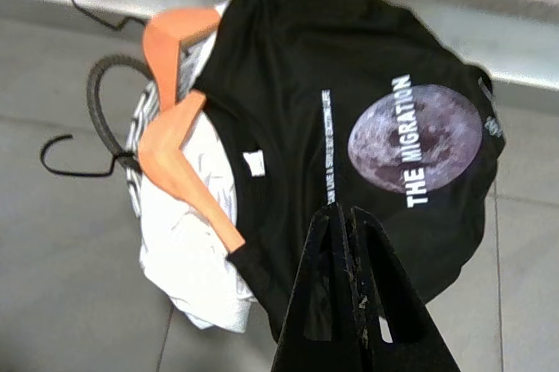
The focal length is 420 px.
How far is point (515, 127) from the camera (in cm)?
94.0
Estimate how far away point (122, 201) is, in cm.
78.9
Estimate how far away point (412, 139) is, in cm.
42.8
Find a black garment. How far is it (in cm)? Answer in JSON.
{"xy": [338, 90], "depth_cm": 47.4}
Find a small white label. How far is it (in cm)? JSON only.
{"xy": [253, 158], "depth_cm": 45.1}
